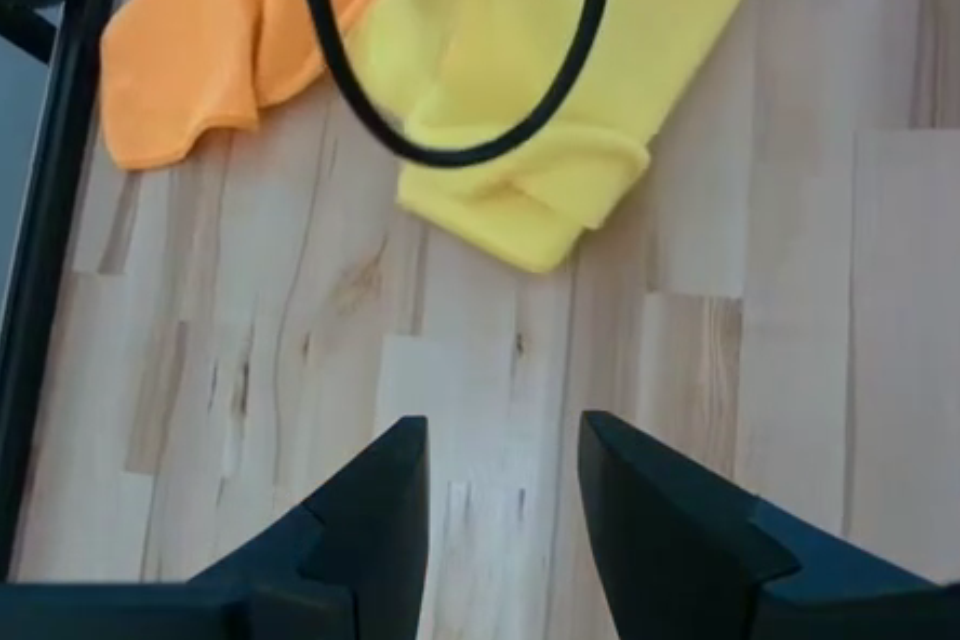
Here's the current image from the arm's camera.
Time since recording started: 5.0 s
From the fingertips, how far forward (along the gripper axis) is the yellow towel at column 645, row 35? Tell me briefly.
I'd say 10.2 in.
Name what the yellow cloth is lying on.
The wooden surface
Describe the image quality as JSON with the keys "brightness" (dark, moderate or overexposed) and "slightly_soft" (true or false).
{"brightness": "moderate", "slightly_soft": true}
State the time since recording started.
5.0 s
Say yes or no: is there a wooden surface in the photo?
Yes, there is.
